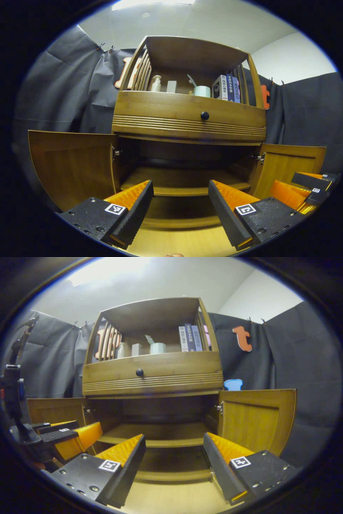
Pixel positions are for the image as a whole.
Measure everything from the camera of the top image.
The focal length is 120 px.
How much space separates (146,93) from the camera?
32.1 centimetres

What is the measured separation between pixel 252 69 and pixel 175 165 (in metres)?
0.727

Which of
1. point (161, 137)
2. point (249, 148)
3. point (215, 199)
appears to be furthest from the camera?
point (249, 148)

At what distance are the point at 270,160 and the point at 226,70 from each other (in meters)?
0.672

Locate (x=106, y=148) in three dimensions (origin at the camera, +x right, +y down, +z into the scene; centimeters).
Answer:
(-17.8, 6.0, 27.3)

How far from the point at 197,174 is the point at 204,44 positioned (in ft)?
2.498

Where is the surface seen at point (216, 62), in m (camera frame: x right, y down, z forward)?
(0.264, -0.468, 0.555)

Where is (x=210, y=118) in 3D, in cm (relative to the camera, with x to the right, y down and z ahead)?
(11.6, -3.6, 32.4)

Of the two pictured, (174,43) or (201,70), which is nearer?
(174,43)

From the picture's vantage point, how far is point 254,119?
0.329 metres

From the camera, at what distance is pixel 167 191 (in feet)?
1.066

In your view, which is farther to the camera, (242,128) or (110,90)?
(110,90)

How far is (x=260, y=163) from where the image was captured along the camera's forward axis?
0.296 metres

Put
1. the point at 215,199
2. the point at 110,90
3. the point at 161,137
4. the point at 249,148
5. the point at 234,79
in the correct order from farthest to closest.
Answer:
1. the point at 110,90
2. the point at 234,79
3. the point at 249,148
4. the point at 161,137
5. the point at 215,199

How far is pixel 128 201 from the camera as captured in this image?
3.35 inches

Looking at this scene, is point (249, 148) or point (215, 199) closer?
point (215, 199)

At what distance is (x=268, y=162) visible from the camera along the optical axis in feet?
0.858

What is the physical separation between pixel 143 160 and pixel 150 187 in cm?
54.3

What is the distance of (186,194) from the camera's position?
30.9cm

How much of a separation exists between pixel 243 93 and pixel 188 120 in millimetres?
406

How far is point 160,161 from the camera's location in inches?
25.63

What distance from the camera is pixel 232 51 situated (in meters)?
0.410

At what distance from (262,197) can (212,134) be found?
1.076 ft
